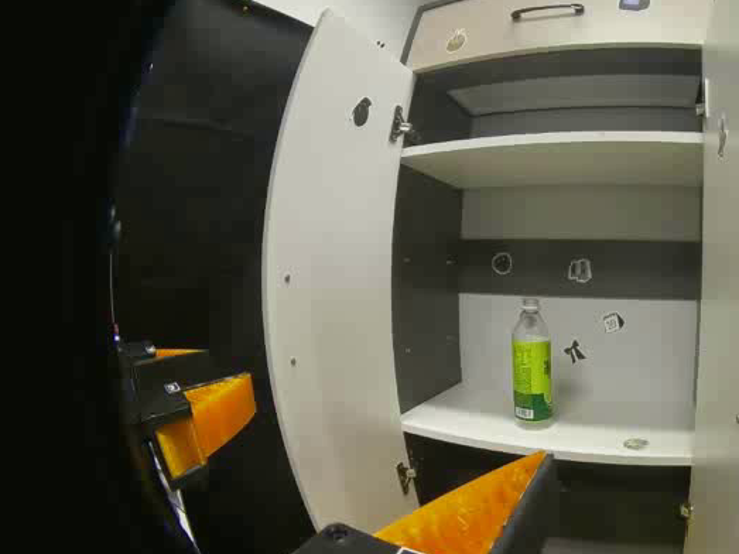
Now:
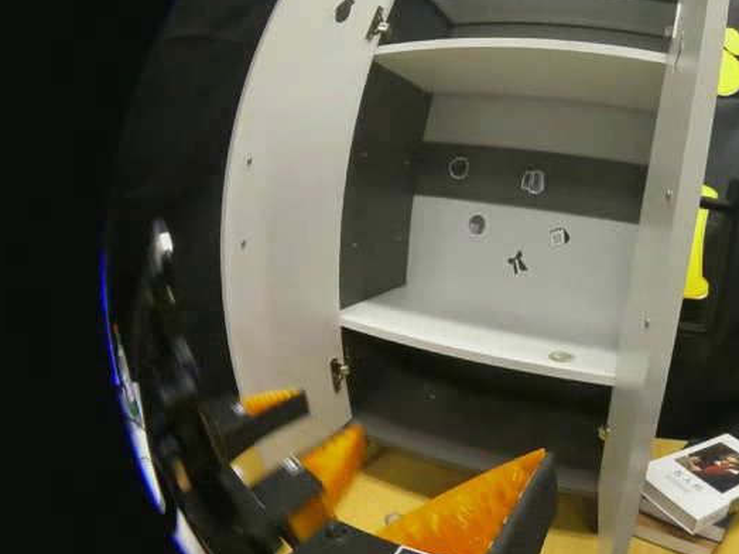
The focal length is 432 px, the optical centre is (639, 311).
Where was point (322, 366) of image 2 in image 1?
[390, 472]
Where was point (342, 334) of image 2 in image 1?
[405, 439]
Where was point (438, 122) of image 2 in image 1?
[473, 218]
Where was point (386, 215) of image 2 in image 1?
[432, 316]
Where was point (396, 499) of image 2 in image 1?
out of view
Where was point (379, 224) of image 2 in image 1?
[427, 325]
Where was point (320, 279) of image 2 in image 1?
[376, 388]
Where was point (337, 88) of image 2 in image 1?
[367, 194]
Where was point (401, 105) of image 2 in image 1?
[434, 204]
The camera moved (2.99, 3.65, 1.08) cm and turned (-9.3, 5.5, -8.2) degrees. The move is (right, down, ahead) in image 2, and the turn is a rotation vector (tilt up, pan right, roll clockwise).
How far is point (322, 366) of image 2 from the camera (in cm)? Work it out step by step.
Same point in image 1: (390, 472)
Lens distortion: too large to triangulate
Depth by eye ≈ 51.5 cm
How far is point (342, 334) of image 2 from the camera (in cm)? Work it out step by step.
Same point in image 1: (405, 439)
Lens distortion: too large to triangulate
Depth by eye ≈ 56.9 cm
